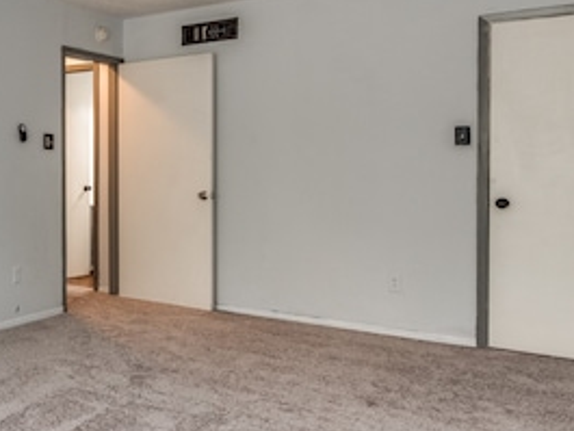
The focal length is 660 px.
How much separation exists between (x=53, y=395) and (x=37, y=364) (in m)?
0.53

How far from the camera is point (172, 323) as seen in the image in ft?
16.0

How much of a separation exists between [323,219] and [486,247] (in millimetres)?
1068

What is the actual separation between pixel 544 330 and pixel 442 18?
6.75 feet

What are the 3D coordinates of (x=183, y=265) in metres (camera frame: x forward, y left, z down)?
(5.46, 0.87, 0.41)

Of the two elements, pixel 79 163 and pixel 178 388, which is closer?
pixel 178 388

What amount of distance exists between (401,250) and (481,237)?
0.51m

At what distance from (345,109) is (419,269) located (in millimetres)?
1207

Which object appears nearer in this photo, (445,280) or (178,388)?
(178,388)

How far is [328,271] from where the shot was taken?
504cm

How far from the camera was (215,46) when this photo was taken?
5.30 m

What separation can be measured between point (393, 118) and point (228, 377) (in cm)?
215

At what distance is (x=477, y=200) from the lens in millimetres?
4613

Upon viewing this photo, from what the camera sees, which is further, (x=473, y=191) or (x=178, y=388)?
(x=473, y=191)

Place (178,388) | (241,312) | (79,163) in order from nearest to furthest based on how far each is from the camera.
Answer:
1. (178,388)
2. (241,312)
3. (79,163)

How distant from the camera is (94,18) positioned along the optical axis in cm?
523

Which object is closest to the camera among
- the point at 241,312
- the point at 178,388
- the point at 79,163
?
the point at 178,388

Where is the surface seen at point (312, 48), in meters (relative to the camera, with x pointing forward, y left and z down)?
(4.97, -0.17, -1.23)

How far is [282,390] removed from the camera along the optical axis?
11.8 ft

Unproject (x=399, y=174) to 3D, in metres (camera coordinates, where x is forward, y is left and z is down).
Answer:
(4.79, -0.72, -0.29)

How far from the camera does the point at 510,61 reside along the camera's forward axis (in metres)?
4.51

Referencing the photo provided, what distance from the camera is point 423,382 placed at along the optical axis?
12.8ft

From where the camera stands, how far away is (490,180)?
15.1 feet
